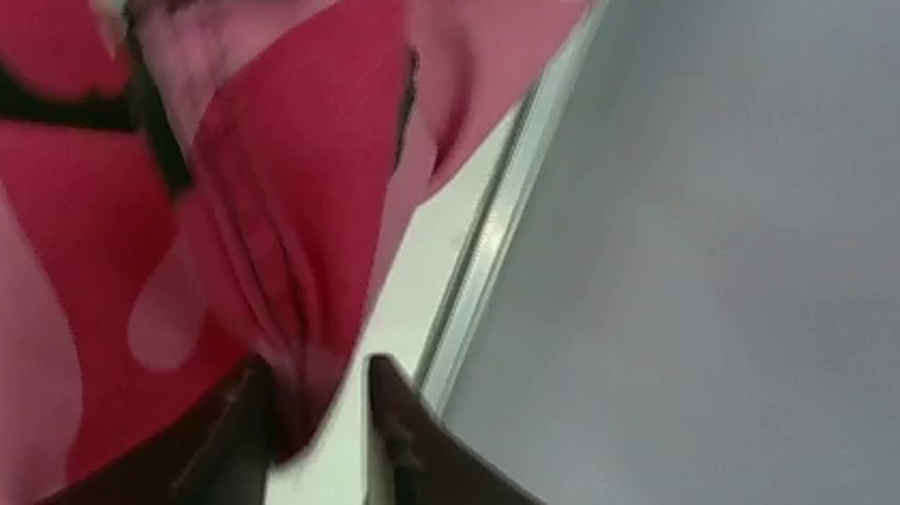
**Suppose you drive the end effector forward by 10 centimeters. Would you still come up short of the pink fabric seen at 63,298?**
no

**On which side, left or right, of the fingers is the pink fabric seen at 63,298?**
I'm going with left.

